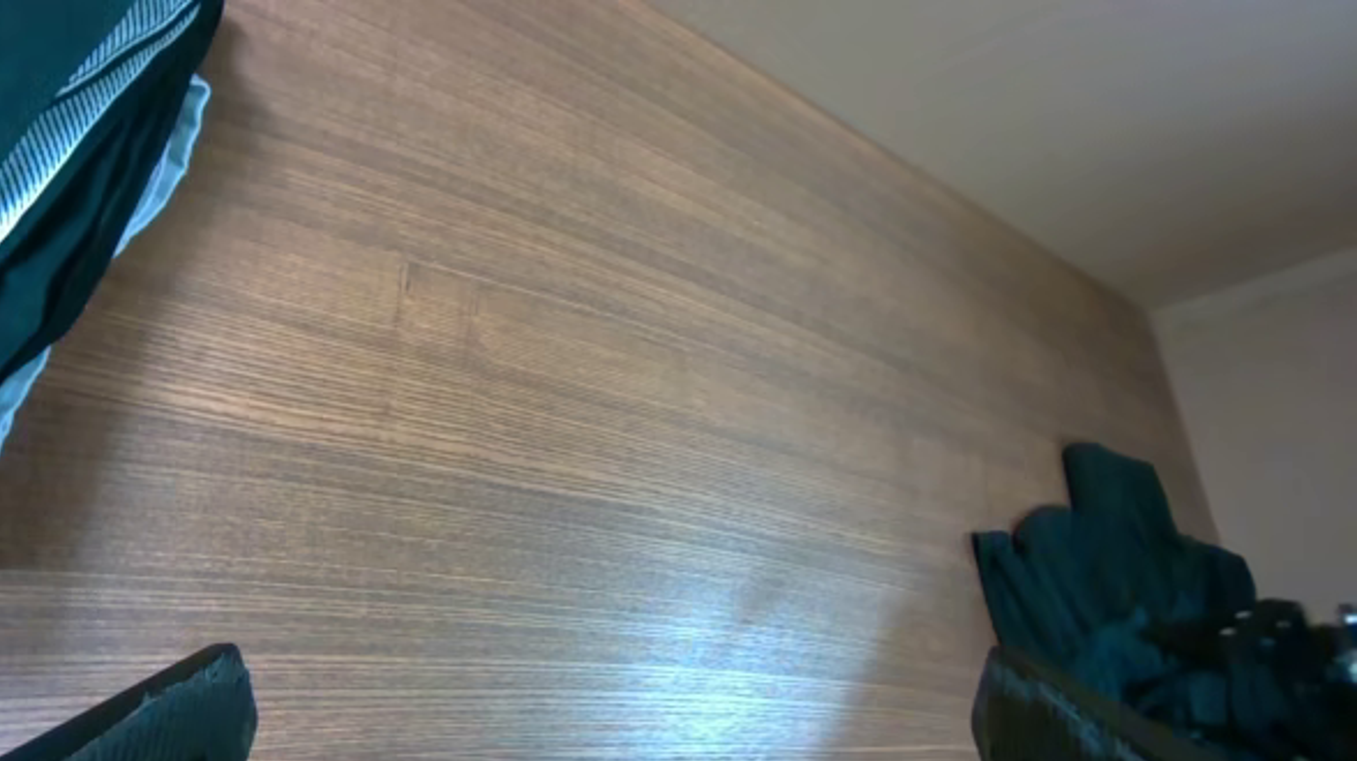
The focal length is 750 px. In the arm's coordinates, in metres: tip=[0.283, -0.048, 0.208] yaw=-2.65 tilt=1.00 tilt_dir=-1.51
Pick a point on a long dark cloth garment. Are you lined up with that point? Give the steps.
Long dark cloth garment: at (31, 116)
Going straight down, the gripper lands at: (272, 715)
Error right in the image ≈ -0.110 m
Error up in the image ≈ 0.160 m
Image right, in the arm's axes = (cos(yaw), sin(yaw)) = (cos(-2.65), sin(-2.65)) = (-0.882, -0.472)
Image up, in the arm's axes = (-sin(yaw), cos(yaw)) = (0.472, -0.882)
Move = error right × image right + error up × image up = -0.110 × (-0.882, -0.472) + 0.160 × (0.472, -0.882) = (0.173, -0.089) m
Target = tip + move = (0.283, -0.048) + (0.173, -0.089) = (0.456, -0.137) m
Length of the move = √(0.173² + (-0.089)²) = 0.195 m
Lined up (within 0.02 m)? 0.195 ≥ 0.02, so no
